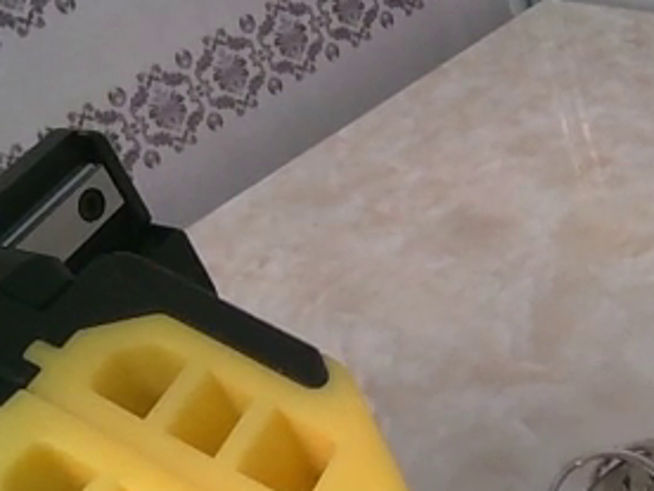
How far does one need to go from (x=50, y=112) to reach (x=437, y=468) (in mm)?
425

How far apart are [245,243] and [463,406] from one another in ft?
0.87

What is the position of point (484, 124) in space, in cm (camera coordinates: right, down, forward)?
(11.7, -8.9, 68.6)

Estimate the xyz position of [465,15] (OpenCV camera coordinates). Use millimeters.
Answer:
(129, -211, 861)

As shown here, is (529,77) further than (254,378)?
Yes

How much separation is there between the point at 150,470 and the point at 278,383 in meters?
0.02

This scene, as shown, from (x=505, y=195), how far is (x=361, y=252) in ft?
0.33

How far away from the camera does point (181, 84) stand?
747 mm

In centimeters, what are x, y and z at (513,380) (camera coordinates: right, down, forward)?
(9.2, 6.7, 45.3)

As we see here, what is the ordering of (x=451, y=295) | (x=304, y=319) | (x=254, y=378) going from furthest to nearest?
(x=304, y=319) > (x=451, y=295) > (x=254, y=378)

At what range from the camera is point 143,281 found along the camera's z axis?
0.14m

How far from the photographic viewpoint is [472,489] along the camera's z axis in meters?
0.41

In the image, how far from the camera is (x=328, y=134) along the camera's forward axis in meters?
0.82

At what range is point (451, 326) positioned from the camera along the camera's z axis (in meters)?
0.51

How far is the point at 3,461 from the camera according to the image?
11.7cm

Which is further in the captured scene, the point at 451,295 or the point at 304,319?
the point at 304,319

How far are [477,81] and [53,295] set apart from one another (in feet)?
2.13

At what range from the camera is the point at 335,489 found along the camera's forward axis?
0.11 m

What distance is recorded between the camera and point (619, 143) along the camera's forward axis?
59.5cm

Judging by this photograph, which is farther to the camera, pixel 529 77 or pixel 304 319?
pixel 529 77

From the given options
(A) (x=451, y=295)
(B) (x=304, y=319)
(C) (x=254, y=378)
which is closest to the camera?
(C) (x=254, y=378)

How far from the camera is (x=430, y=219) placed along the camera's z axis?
606 mm

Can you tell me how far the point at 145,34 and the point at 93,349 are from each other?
2.059ft
